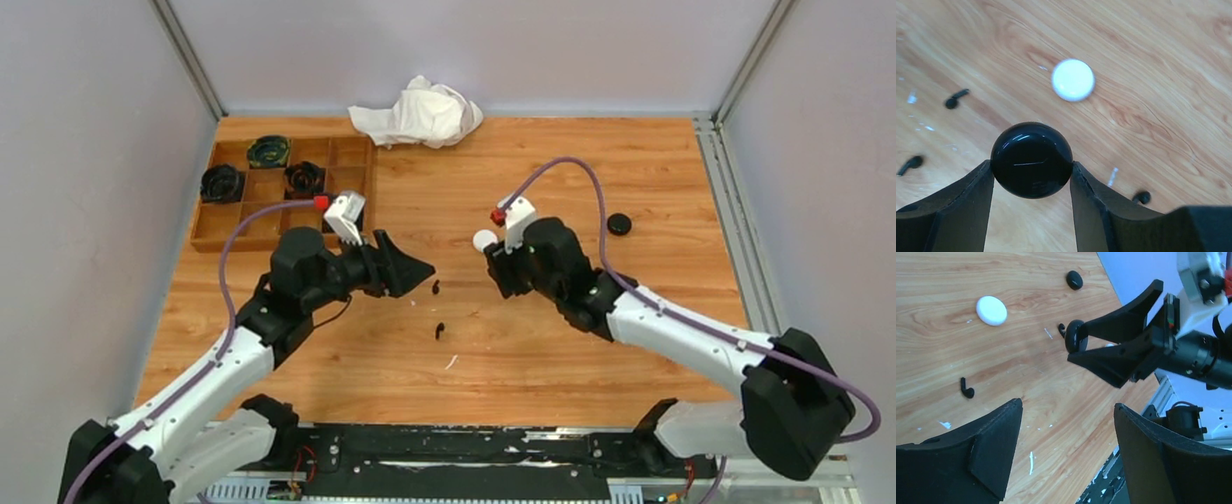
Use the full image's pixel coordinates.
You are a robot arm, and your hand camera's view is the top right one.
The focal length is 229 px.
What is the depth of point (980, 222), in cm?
11.3
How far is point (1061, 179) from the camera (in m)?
0.132
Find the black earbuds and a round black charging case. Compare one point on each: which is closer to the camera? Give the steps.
Black earbuds: at (956, 98), depth ~ 26.7 cm
Round black charging case: at (1031, 159), depth ~ 12.7 cm
Compare the depths: 12.7 < 26.7
Closer: round black charging case
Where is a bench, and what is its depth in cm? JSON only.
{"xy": [1161, 133], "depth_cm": 27.8}
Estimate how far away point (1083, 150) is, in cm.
27.0
